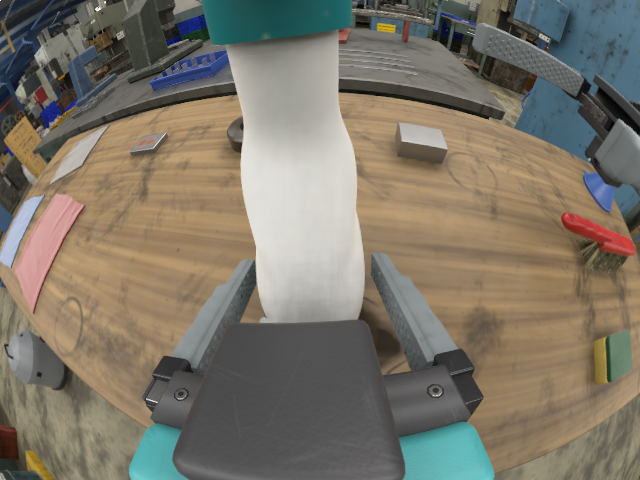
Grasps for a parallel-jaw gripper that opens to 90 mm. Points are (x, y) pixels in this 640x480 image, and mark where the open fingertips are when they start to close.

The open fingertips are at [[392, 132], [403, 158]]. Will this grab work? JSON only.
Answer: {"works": true}

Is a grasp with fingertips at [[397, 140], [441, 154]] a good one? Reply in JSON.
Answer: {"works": false, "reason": "finger_hits_object"}

